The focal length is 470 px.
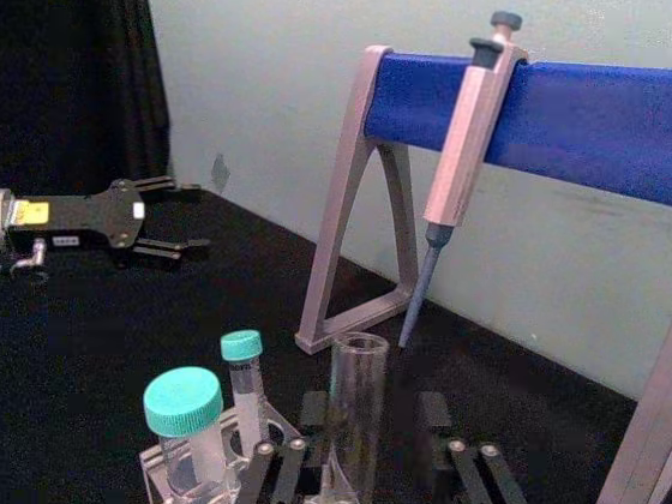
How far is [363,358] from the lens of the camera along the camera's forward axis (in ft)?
0.520

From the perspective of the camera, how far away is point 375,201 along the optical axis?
59.5cm

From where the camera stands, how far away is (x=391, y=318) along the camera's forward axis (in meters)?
0.521

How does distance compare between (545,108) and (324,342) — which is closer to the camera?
(545,108)

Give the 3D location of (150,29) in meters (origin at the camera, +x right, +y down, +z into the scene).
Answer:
(-0.361, -0.435, 0.935)

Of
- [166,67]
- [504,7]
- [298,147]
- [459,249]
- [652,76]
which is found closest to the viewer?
[652,76]

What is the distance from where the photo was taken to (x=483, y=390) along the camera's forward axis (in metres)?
0.412

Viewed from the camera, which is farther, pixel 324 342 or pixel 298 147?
pixel 298 147

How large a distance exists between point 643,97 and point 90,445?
1.420 ft

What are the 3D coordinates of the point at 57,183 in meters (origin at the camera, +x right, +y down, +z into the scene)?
(-0.559, -0.138, 0.962)

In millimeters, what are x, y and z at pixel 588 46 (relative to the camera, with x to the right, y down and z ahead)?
(198, -162, 364)

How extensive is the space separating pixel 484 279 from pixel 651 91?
275 mm

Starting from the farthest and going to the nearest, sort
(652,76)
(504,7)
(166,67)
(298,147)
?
(166,67) → (298,147) → (504,7) → (652,76)

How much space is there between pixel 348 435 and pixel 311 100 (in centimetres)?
54.2

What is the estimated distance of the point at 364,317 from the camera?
498 mm

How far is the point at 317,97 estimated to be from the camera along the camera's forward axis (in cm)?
62.9

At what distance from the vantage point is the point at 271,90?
703mm

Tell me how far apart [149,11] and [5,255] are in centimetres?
72.9

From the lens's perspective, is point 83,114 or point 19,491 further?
point 83,114

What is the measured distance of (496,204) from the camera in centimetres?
46.3

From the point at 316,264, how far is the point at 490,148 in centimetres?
19.7

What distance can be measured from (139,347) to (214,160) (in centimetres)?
50.4

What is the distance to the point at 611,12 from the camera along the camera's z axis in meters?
0.346
